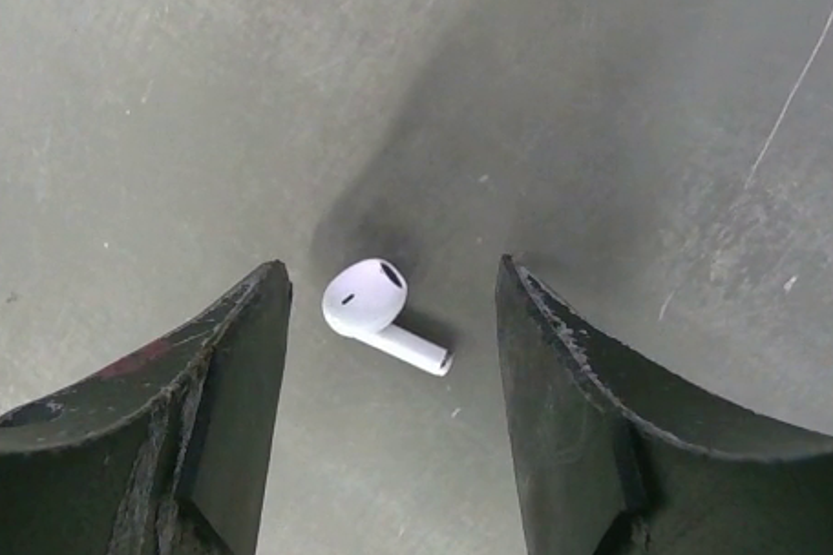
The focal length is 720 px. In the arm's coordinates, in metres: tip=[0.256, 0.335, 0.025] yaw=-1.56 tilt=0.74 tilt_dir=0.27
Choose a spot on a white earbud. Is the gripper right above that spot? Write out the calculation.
White earbud: pixel (364, 302)
Going straight down, the gripper lands at: (400, 269)
Error right in the picture ≈ -0.006 m
Error up in the picture ≈ -0.007 m
Picture right, in the arm's axes = (cos(yaw), sin(yaw)) = (cos(-1.56), sin(-1.56)) = (0.011, -1.000)
Picture up, in the arm's axes = (-sin(yaw), cos(yaw)) = (1.000, 0.011)
Move = error right × picture right + error up × picture up = -0.006 × (0.011, -1.000) + (-0.007) × (1.000, 0.011) = (-0.007, 0.006) m
Goal = tip + move = (0.256, 0.335) + (-0.007, 0.006) = (0.249, 0.341) m
Length of the move = √((-0.007)² + 0.006²) = 0.009 m
Lined up (within 0.02 m)? 0.009 < 0.02, so yes
